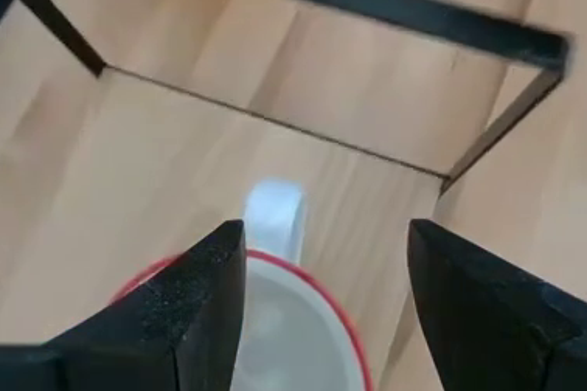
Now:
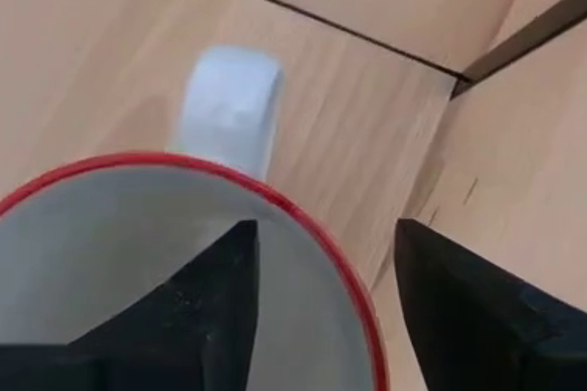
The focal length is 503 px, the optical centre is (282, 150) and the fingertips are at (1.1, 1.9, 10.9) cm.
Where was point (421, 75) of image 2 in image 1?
[415, 178]
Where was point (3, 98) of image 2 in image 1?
[102, 213]
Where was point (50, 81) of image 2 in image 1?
[135, 198]
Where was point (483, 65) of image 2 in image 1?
[460, 166]
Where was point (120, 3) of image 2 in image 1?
[185, 140]
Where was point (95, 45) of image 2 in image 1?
[167, 170]
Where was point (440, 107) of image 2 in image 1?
[431, 203]
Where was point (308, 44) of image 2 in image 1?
[327, 160]
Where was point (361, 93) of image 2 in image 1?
[369, 196]
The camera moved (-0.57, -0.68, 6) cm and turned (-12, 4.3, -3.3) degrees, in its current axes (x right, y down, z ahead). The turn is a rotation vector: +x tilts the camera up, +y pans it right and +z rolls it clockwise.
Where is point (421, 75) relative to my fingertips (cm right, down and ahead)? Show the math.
In image 1: (415, 178)
Lens distortion: small
With the camera's turn undone = (415, 178) rotated by (12, -4.3, 3.3) degrees = (377, 79)
Shift in x = 377 − 421 = -44 px
Pixels from centre = 377 − 282 = 95 px
Depth = (focal length × move right − pixels from centre × move ahead) / shift = (503 × (-0.57) − 95 × 6) / (-44) = (-286.71 − 570) / (-44) = -856.71 / (-44) = 19.5 cm
Right of the camera = (x − centre x) × depth / focal length = (421 − 282) × 19.5 / 503 = 5.4 cm
Down from the camera = (y − centre y) × depth / focal length = (75 − 150) × 19.5 / 503 = -2.9 cm
Offset = (right, down, depth) − fingertips = (5.4, -2.9, 19.5) − (1.1, 1.9, 10.9) = (4.3, -4.8, 8.6) cm
Would the fingertips close on that exact spot? no
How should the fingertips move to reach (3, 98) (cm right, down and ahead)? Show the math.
In image 1: (102, 213)
Lens distortion: small
With the camera's turn undone = (102, 213) rotated by (12, -4.3, 3.3) degrees = (58, 96)
Shift in x = 58 − 3 = 55 px
Pixels from centre = 58 − 282 = -224 px
Depth = (focal length × move right − pixels from centre × move ahead) / shift = (503 × (-0.57) − (-224) × 6) / 55 = (-286.71 − (-1344)) / 55 = 1057.29 / 55 = 19.2 cm
Right of the camera = (x − centre x) × depth / focal length = (3 − 282) × 19.2 / 503 = -10.6 cm
Down from the camera = (y − centre y) × depth / focal length = (98 − 150) × 19.2 / 503 = -2.0 cm
Offset = (right, down, depth) − fingertips = (-10.6, -2.0, 19.2) − (1.1, 1.9, 10.9) = (-11.7, -3.9, 8.3) cm
Would the fingertips close on that exact spot? no
